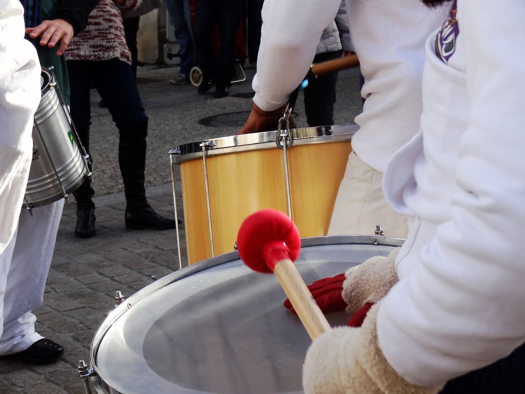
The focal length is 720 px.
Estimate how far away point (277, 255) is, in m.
1.171
